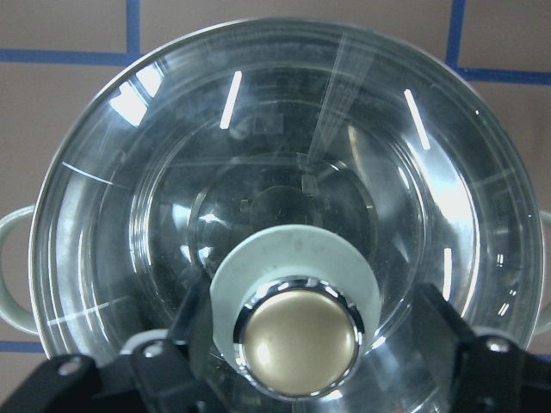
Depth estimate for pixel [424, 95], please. 17.5 centimetres
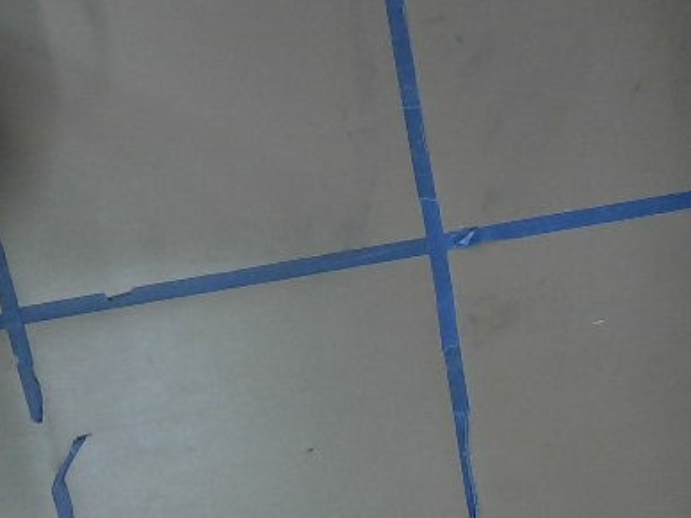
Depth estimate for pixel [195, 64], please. 46.3 centimetres
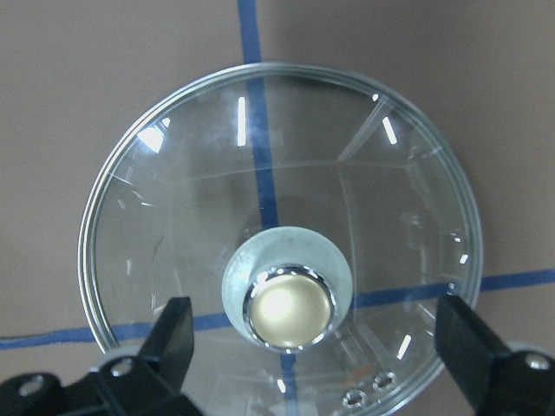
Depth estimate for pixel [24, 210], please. 23.6 centimetres
